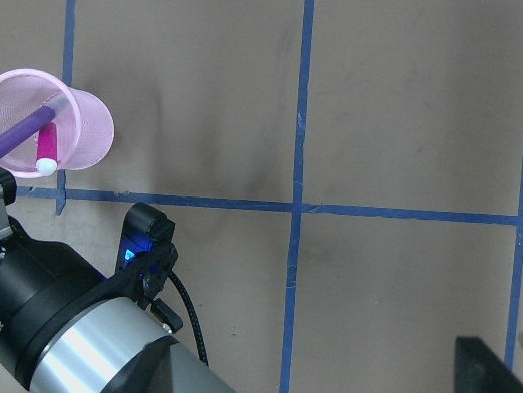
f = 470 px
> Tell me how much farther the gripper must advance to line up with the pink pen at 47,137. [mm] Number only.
248
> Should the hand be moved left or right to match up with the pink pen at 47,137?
left
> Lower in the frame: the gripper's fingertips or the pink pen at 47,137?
the gripper's fingertips
